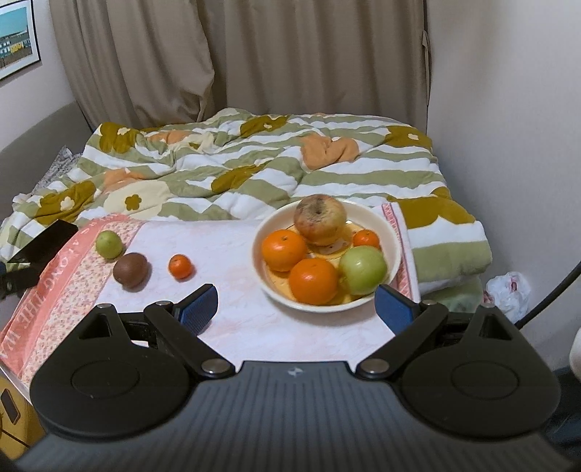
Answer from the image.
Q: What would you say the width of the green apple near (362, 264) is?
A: 5.2 cm
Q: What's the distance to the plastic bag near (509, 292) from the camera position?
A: 54.2 cm
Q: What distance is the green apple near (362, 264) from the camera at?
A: 28.1 cm
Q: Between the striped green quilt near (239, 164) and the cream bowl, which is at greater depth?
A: the striped green quilt
